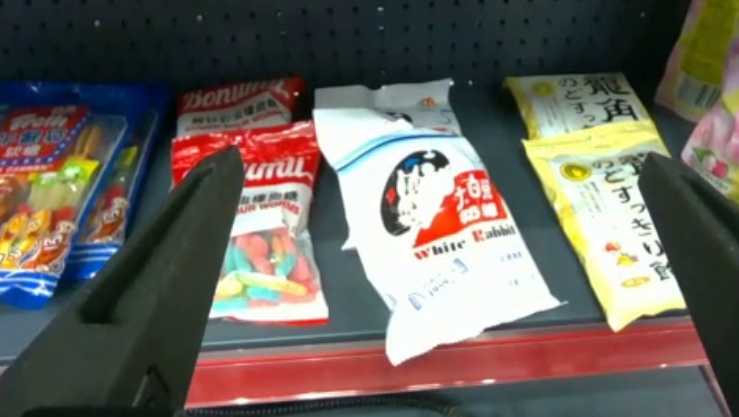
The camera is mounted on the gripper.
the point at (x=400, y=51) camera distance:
501 mm
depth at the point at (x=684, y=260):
103 mm
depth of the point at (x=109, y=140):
461 mm
